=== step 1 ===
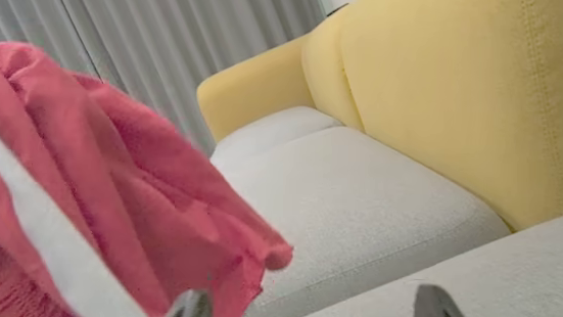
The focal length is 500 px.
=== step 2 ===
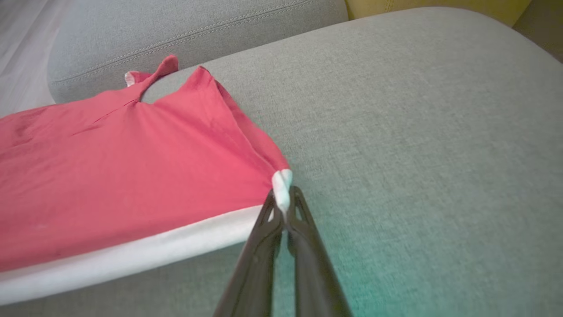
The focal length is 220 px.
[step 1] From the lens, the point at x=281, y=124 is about 2125 mm away.
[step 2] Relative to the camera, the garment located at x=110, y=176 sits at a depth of 163 mm.
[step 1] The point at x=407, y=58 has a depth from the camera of 917 mm.
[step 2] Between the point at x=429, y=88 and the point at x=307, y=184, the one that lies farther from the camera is the point at x=429, y=88.
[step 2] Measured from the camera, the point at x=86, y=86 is 354 mm away.
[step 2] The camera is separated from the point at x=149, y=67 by 353 mm.
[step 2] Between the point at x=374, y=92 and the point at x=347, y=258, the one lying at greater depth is the point at x=374, y=92.
